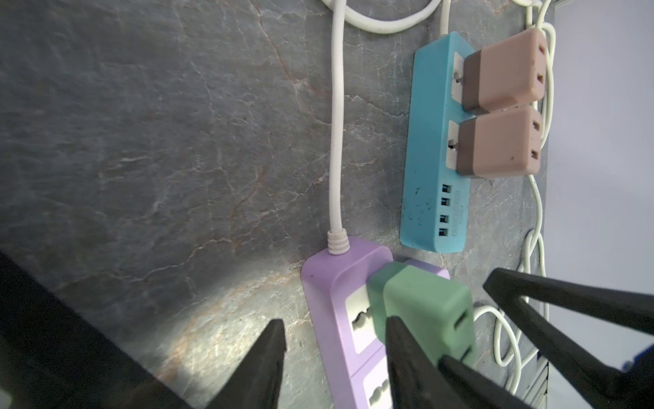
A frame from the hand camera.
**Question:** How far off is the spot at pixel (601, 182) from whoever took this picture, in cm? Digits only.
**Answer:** 42.7

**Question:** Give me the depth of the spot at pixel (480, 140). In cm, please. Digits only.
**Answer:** 16.8

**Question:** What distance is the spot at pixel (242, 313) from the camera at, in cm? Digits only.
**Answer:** 12.2

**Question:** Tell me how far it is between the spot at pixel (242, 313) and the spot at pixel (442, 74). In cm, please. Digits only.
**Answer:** 20.2

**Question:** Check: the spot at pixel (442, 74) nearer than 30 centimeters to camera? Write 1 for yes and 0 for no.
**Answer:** 1

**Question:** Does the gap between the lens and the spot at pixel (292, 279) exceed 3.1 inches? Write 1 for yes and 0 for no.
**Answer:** 1

